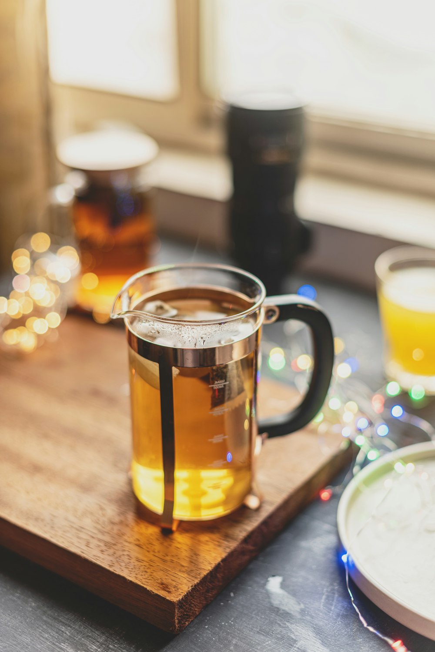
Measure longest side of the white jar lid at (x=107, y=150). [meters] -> 0.093m.
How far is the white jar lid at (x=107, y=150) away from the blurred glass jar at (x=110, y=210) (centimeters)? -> 5.9cm.
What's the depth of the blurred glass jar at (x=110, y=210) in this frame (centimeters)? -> 100.2cm.
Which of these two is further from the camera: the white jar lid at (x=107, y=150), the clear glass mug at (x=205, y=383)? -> The white jar lid.
